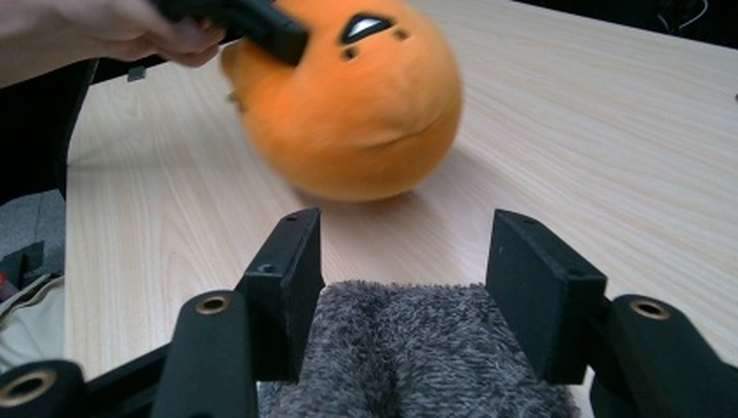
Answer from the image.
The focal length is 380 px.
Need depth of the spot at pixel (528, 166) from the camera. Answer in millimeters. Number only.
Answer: 279
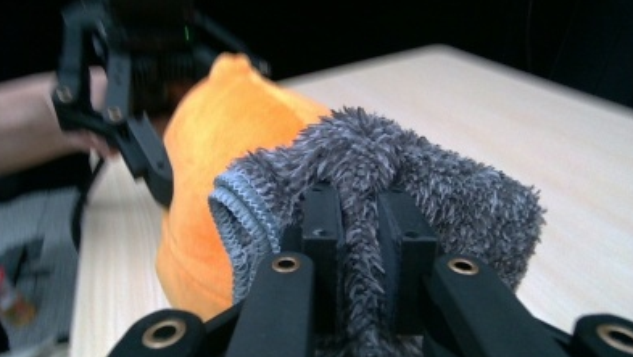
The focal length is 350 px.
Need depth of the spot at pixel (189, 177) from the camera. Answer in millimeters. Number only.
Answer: 141
